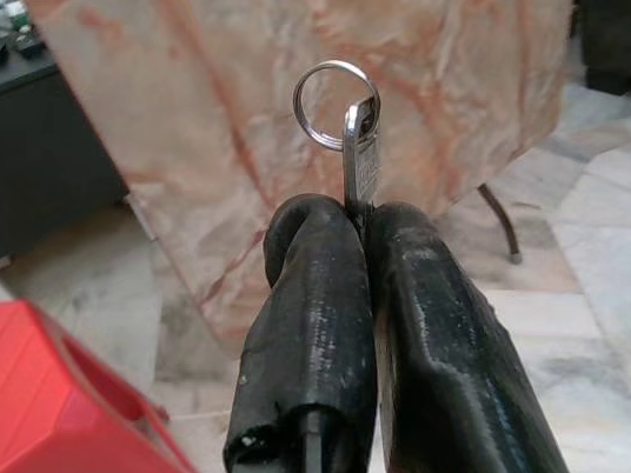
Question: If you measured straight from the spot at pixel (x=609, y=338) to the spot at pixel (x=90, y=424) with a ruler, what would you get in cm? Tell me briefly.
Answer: Just about 89.0 cm.

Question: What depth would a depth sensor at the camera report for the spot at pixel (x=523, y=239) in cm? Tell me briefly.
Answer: Its depth is about 112.6 cm.

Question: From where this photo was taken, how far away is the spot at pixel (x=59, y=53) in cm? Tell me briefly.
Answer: Roughly 43.9 cm.

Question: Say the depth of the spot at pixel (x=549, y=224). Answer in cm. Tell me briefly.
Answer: The camera is 114.5 cm from the spot at pixel (x=549, y=224).

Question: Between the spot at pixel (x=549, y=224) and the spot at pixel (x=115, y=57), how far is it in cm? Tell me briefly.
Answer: It comes to 103.3 cm.

